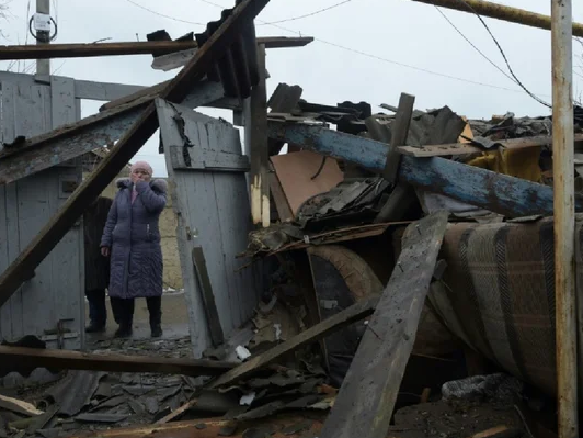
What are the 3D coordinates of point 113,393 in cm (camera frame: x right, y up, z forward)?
(-135, -132, 473)

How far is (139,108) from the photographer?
16.7ft

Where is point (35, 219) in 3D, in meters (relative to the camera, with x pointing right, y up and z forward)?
(-2.17, 0.00, 5.35)

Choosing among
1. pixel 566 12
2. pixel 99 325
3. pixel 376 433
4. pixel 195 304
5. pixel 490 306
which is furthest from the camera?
pixel 99 325

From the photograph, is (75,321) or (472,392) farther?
(75,321)

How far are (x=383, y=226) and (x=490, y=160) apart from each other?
4.30ft

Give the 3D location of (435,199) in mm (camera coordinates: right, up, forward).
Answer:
(1155, 158, 4860)

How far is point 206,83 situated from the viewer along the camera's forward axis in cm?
544

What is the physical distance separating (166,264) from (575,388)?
29.0 ft

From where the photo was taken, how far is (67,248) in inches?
217

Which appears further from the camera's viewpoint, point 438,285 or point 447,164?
point 447,164

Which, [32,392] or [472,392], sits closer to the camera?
[472,392]

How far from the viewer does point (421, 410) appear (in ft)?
10.7

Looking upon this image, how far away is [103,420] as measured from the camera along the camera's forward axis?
4.25 m

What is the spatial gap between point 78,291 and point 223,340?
1.55m

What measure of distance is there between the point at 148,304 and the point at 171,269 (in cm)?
415

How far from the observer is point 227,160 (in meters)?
5.59

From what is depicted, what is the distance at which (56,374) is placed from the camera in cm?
519

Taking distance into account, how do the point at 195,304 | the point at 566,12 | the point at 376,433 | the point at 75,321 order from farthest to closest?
1. the point at 75,321
2. the point at 195,304
3. the point at 566,12
4. the point at 376,433

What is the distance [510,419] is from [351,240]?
2263 mm

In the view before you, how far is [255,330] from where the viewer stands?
17.4 ft

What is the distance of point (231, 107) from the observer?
19.3ft

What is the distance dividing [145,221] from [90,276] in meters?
1.12
